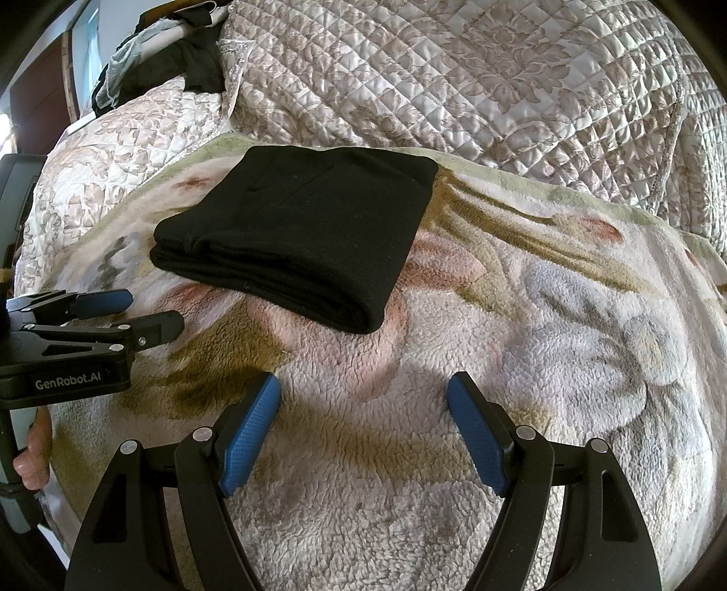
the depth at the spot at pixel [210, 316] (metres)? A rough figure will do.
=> 0.14 m.
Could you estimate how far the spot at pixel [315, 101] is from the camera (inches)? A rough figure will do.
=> 14 in.
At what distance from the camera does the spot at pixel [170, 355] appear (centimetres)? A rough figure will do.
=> 13 cm.
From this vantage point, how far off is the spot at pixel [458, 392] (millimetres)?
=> 99 mm.
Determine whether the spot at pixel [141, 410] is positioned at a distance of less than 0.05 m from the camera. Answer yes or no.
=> No.
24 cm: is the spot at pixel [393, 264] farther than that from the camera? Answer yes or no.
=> No.
